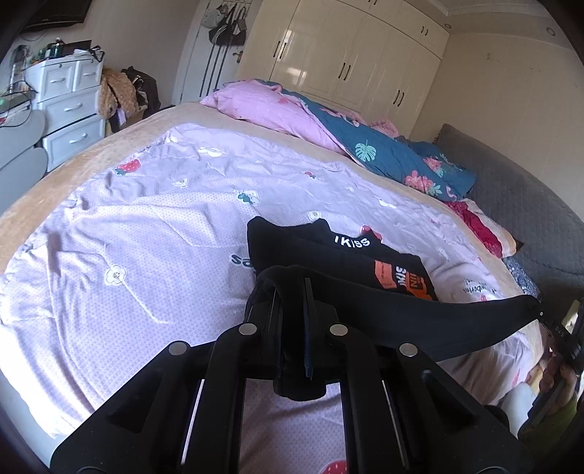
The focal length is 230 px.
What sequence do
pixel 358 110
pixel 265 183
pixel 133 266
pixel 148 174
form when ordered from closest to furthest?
1. pixel 133 266
2. pixel 148 174
3. pixel 265 183
4. pixel 358 110

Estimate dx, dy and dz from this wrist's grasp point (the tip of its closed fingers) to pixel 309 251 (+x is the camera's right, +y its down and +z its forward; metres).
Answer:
(0.029, -0.003, 0.239)

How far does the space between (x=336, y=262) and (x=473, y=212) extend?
132.8 cm

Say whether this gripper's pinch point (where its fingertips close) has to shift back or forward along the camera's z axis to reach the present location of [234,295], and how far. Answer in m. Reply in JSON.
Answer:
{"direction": "forward", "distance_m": 0.139}

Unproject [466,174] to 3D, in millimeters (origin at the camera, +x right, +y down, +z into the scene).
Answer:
(1322, -435, 1282)

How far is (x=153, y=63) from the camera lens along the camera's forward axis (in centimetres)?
162.6

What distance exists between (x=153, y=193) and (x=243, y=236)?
7.58 inches

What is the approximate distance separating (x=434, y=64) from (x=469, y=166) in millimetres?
1819

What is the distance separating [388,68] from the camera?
2.044 meters

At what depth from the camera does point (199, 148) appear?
569 mm

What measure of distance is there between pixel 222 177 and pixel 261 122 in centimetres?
77.0

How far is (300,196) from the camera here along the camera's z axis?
0.544 m

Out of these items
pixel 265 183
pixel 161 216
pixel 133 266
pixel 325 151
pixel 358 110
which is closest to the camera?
pixel 133 266

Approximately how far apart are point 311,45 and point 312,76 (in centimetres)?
39.7

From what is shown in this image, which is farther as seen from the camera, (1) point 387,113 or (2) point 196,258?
(1) point 387,113

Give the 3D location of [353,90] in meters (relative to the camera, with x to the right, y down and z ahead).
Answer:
(0.744, -1.726, 2.267)

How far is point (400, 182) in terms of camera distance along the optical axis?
112.2 centimetres

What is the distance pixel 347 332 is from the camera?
73mm

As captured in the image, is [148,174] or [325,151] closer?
[148,174]

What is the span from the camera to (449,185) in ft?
3.838

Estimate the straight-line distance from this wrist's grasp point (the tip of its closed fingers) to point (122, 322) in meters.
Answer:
0.202

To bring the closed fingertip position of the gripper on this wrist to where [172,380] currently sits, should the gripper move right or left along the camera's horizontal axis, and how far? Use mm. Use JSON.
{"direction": "left", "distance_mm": 34}

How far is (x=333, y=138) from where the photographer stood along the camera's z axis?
3.613ft

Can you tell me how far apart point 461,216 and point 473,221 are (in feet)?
0.343

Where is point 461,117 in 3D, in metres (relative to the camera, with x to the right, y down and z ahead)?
(1.870, -1.268, 1.710)

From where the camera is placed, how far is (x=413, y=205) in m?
0.812

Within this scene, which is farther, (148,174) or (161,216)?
(148,174)
